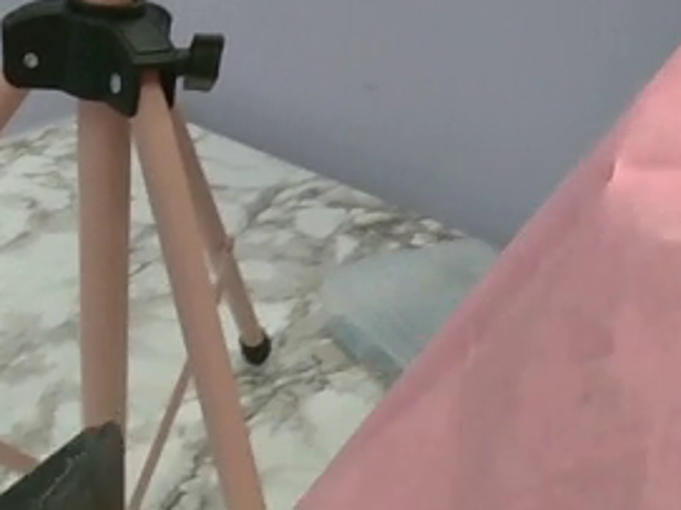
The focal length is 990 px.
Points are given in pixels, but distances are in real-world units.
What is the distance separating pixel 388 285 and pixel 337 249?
4.16 inches

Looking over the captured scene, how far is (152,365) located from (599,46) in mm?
401

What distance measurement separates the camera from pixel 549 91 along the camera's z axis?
2.535 ft

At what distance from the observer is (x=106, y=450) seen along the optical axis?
0.131 metres

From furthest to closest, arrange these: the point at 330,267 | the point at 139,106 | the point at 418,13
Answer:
the point at 418,13 > the point at 330,267 > the point at 139,106

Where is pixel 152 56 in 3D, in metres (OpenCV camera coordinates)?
(-0.059, -0.062, 0.313)

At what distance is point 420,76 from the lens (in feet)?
2.726

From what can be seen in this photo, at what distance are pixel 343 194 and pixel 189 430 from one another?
339 mm

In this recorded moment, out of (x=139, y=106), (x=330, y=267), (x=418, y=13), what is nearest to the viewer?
(x=139, y=106)

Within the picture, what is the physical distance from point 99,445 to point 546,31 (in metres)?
0.682

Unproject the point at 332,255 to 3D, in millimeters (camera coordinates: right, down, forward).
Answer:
(-6, 1, 758)

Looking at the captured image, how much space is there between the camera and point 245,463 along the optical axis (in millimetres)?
316

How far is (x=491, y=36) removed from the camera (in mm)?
785

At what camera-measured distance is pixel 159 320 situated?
65.3 centimetres

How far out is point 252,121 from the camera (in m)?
0.948

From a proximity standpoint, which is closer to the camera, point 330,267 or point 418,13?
point 330,267

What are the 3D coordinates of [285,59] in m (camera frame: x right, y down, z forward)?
(-0.050, -0.175, 0.902)

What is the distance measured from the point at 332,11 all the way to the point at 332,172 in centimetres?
14.4

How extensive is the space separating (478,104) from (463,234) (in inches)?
4.17

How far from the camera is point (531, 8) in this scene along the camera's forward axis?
2.491 ft

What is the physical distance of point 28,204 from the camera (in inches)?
30.19
